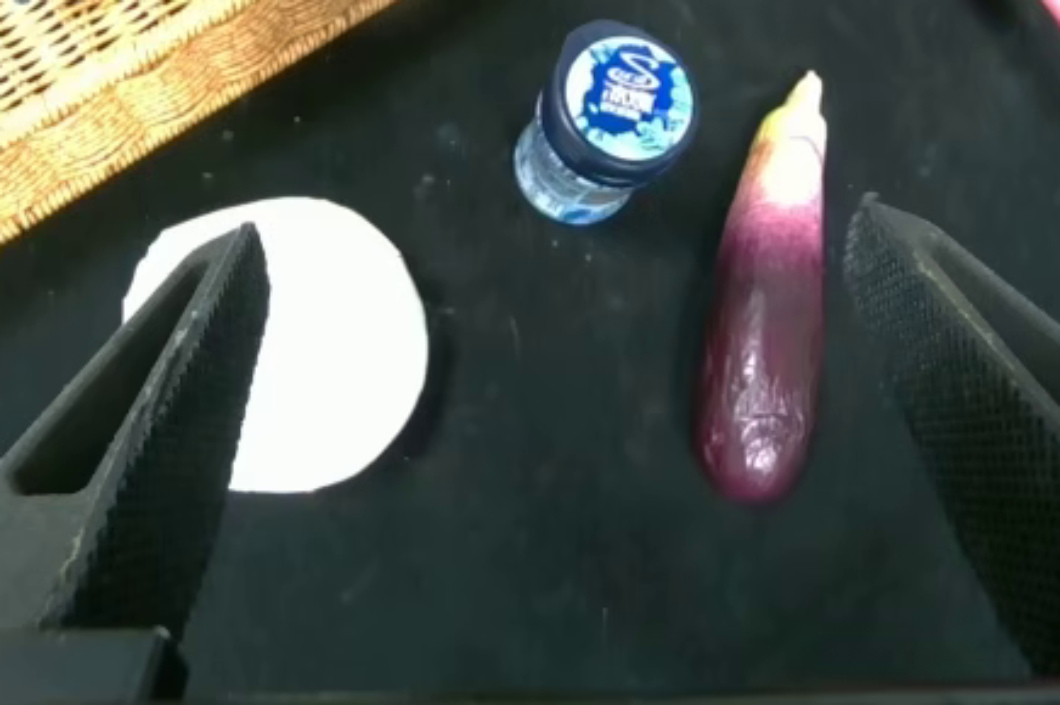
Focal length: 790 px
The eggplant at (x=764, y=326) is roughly 36 millimetres across.
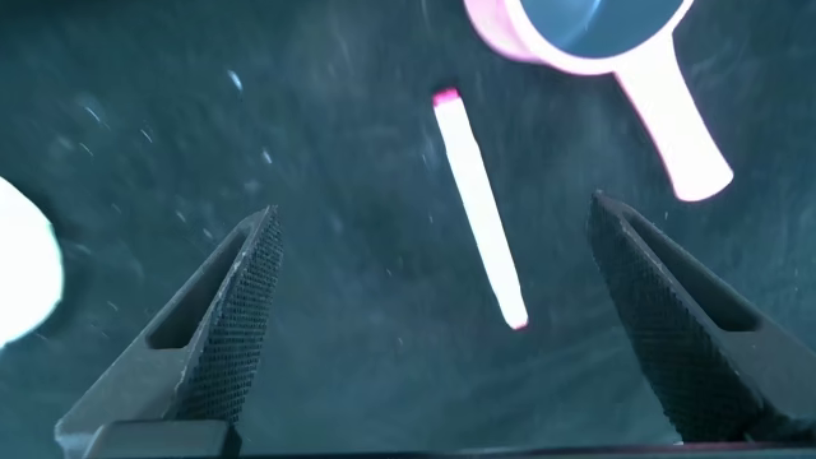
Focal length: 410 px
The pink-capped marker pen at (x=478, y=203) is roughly 17 millimetres across.
